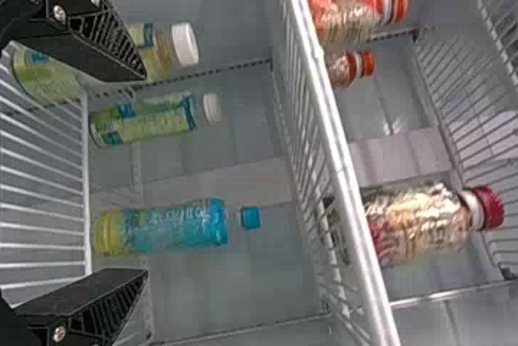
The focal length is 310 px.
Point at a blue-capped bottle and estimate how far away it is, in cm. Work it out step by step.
Pixel: (189, 227)
Endpoints: (93, 238), (259, 216)
Span in pixels = sqrt((259 - 93)**2 + (238 - 216)**2) = 167 px
Real span ~ 20.2 cm
Distance = focal length * real span / span in pixels = 310 * 20.2 / 167 = 37.5 cm
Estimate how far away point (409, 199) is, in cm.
24.8
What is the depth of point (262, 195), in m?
0.56
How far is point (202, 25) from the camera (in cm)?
48.9
